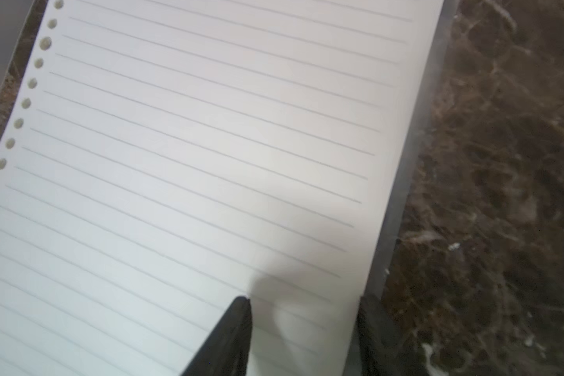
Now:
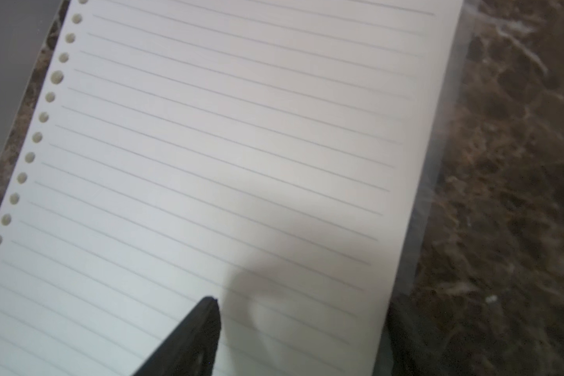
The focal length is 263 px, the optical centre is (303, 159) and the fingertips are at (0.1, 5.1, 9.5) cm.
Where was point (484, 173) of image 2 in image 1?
[451, 127]
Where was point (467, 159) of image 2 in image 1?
[435, 114]
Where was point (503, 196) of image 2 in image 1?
[468, 149]
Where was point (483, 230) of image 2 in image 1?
[449, 182]
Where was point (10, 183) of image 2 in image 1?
out of view
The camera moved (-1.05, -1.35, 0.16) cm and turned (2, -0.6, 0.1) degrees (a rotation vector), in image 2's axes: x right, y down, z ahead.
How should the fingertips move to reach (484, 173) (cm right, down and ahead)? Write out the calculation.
In image 1: (451, 127)
Lens distortion: small, but non-square pixels can throw off triangulation
Depth by eye: about 10.1 cm
Right of the camera = (x - centre x) * depth / focal length = (484 - 303) * 10.1 / 263 = 7.0 cm
Down from the camera = (y - centre y) * depth / focal length = (173 - 159) * 10.1 / 263 = 0.5 cm
Offset = (right, down, depth) - fingertips = (7.0, 0.5, 10.1) - (0.1, 5.1, 9.5) = (6.9, -4.6, 0.6) cm
Would closing now pinch that exact spot? no
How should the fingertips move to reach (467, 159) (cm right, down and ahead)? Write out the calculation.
In image 1: (435, 114)
Lens distortion: small
With the camera's turn undone = (435, 114) rotated by (-2, 0.6, -0.1) degrees = (438, 123)
Disparity in y = 123 - 159 = -36 px
Pixels from centre = 123 - 159 = -36 px
Depth = (focal length * move down - pixels from centre * move ahead) / disparity = (263 * (-1.35) - (-36) * 0.16) / (-36) = (-355.05 - (-5.76)) / (-36) = -349.29 / (-36) = 9.7 cm
Right of the camera = (x - centre x) * depth / focal length = (467 - 303) * 9.7 / 263 = 6.0 cm
Down from the camera = (y - centre y) * depth / focal length = (159 - 159) * 9.7 / 263 = 0.0 cm
Offset = (right, down, depth) - fingertips = (6.0, 0.0, 9.7) - (0.1, 5.1, 9.5) = (5.9, -5.1, 0.2) cm
Would closing now pinch that exact spot? no
